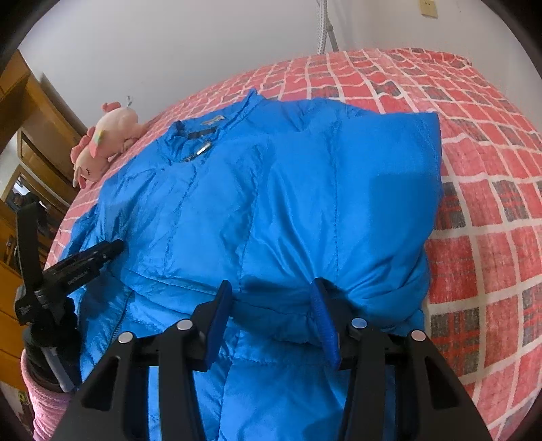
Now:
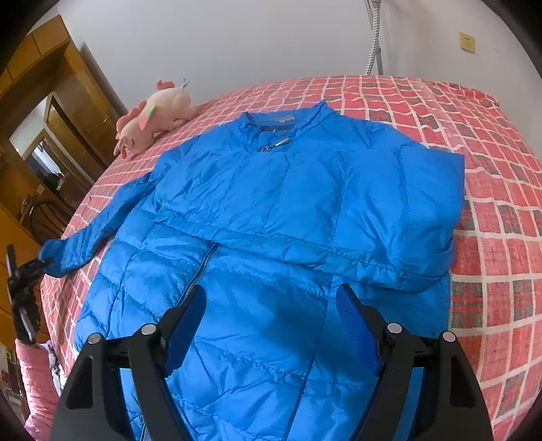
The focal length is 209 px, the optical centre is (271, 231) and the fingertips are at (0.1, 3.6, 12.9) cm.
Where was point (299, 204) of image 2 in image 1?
[199, 231]
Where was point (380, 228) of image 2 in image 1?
[300, 261]
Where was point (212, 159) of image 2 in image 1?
[129, 184]
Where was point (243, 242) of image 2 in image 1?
[146, 288]
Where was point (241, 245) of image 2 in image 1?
[145, 292]
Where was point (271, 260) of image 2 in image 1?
[170, 312]
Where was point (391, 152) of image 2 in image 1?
[322, 133]
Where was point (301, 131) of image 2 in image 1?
[225, 131]
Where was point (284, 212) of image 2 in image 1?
[183, 247]
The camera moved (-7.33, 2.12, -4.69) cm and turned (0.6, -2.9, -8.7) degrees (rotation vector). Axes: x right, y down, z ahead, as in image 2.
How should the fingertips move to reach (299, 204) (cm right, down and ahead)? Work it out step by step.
Same point in image 1: (199, 231)
Lens distortion: small
With the camera's turn undone = (199, 231) rotated by (-0.6, 2.9, 8.7) degrees = (211, 223)
Shift in x = 211 − 299 = -88 px
Pixels from centre = 211 − 271 = -60 px
Depth = (focal length × move right − pixels from centre × move ahead) / shift = (209 × (-7.33) − (-60) × (-4.69)) / (-88) = (-1531.97 − 281.4) / (-88) = -1813.37 / (-88) = 20.6 cm
Right of the camera = (x − centre x) × depth / focal length = (299 − 271) × 20.6 / 209 = 2.8 cm
Down from the camera = (y − centre y) × depth / focal length = (204 − 231) × 20.6 / 209 = -2.7 cm
Offset = (right, down, depth) − fingertips = (2.8, -2.7, 20.6) − (0.1, 3.6, 12.9) = (2.7, -6.3, 7.7) cm
If I closed now, would that point be between the fingertips? no
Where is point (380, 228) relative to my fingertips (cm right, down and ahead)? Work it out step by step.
Same point in image 1: (300, 261)
Lens distortion: too large to triangulate
Depth by eye ≈ 15.9 cm
Right of the camera ≈ 9.2 cm
Down from the camera ≈ -0.2 cm
Offset = (right, down, depth) − fingertips = (9.2, -0.2, 15.9) − (0.1, 3.6, 12.9) = (9.1, -3.8, 3.0) cm
If I closed now, would that point be between the fingertips? no
